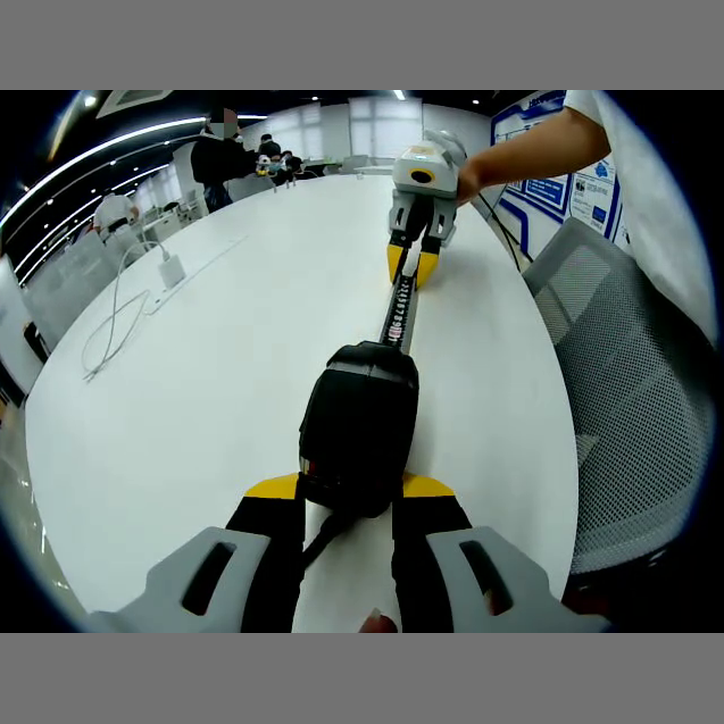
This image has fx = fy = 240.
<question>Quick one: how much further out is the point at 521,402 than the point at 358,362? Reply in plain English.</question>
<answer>The gap is 87 millimeters.</answer>
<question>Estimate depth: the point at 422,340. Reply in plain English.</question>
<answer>About 226 millimeters.</answer>
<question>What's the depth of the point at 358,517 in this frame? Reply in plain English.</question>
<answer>Approximately 125 millimeters.</answer>
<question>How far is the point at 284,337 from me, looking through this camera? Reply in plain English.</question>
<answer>Its depth is about 230 millimeters.</answer>
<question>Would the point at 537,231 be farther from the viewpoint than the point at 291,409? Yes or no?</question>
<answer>Yes.</answer>
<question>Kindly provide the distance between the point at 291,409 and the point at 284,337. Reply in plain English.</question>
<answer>Looks like 84 millimeters.</answer>
